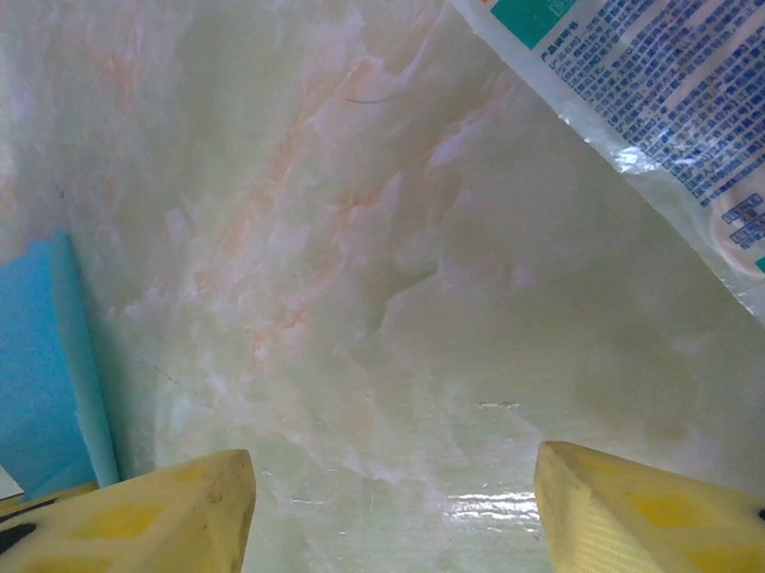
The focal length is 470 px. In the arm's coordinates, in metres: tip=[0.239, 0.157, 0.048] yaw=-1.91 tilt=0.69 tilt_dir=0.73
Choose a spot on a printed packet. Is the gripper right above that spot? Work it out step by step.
Printed packet: pixel (669, 109)
Going straight down, the gripper lands at: (476, 409)
Gap right in the image ~ 0.042 m
Gap up in the image ~ 0.068 m
Image right, in the arm's axes = (cos(yaw), sin(yaw)) = (cos(-1.91), sin(-1.91)) = (-0.333, -0.943)
Image up, in the arm's axes = (-sin(yaw), cos(yaw)) = (0.943, -0.333)
Move = gap right * image right + gap up * image up = 0.042 * (-0.333, -0.943) + 0.068 * (0.943, -0.333) = (0.050, -0.062) m
Goal = tip + move = (0.239, 0.157) + (0.050, -0.062) = (0.289, 0.095) m
Distance to move = sqrt(0.050**2 + (-0.062)**2) = 0.080 m
Lined up (within 0.02 m)? 0.080 >= 0.02, so no
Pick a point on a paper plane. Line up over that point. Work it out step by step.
Paper plane: pixel (42, 358)
Going straight down, the gripper lands at: (476, 409)
Gap right in the image ~ -0.251 m
Gap up in the image ~ -0.019 m (as if seen from straight overhead; perspective puts the point's pixel above the landing spot)
Image right, in the arm's axes = (cos(yaw), sin(yaw)) = (cos(-1.91), sin(-1.91)) = (-0.333, -0.943)
Image up, in the arm's axes = (-sin(yaw), cos(yaw)) = (0.943, -0.333)
Move = gap right * image right + gap up * image up = -0.251 * (-0.333, -0.943) + (-0.019) * (0.943, -0.333) = (0.066, 0.243) m
Goal = tip + move = (0.239, 0.157) + (0.066, 0.243) = (0.305, 0.400) m
Distance to move = sqrt(0.066**2 + 0.243**2) = 0.252 m
Already lined up (within 0.02 m)? 0.252 >= 0.02, so no
